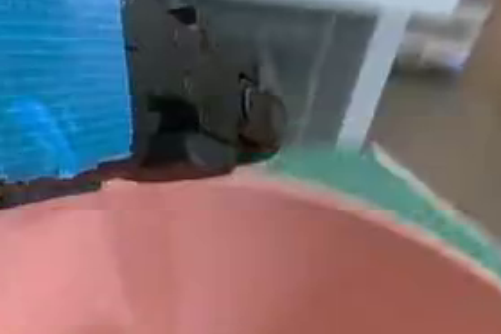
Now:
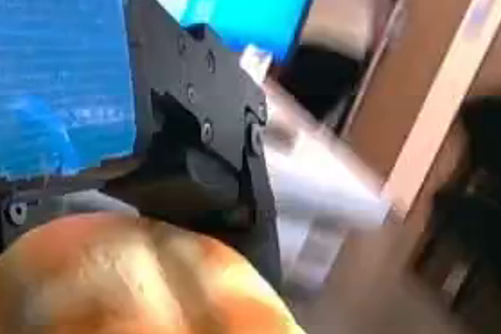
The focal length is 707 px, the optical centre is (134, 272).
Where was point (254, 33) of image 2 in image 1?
out of view
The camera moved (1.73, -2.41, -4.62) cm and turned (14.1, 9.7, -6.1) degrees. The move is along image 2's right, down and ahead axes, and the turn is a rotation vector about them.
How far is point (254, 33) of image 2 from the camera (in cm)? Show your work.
Same point in image 1: out of view, so can't triangulate
Estimated depth ≈ 127.3 cm
